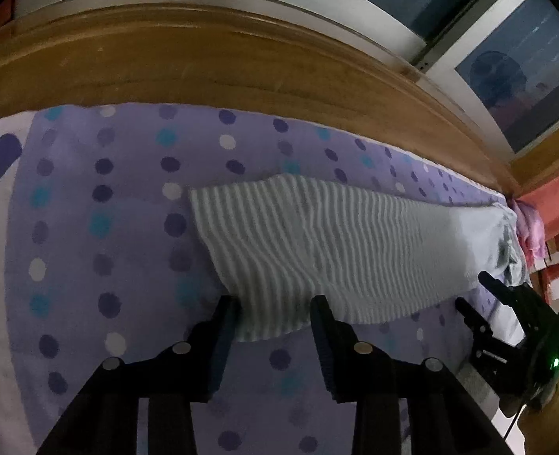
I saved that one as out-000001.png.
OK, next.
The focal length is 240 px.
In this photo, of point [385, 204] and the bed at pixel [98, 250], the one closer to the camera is the bed at pixel [98, 250].
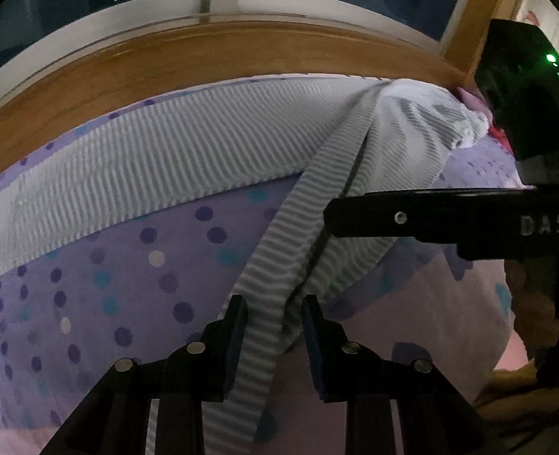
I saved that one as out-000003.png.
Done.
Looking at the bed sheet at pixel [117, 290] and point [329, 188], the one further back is point [329, 188].
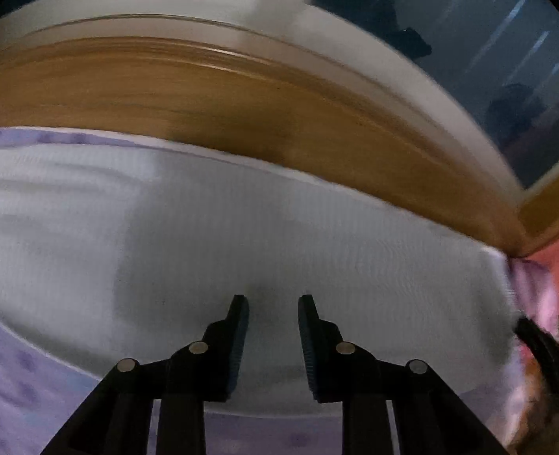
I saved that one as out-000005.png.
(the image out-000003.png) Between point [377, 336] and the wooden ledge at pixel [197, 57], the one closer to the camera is point [377, 336].
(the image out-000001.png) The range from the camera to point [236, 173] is 140 millimetres.
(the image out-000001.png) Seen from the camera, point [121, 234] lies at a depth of 98 millimetres.
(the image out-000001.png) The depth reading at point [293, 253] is 144 millimetres.
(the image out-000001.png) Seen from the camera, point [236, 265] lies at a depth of 121 millimetres.
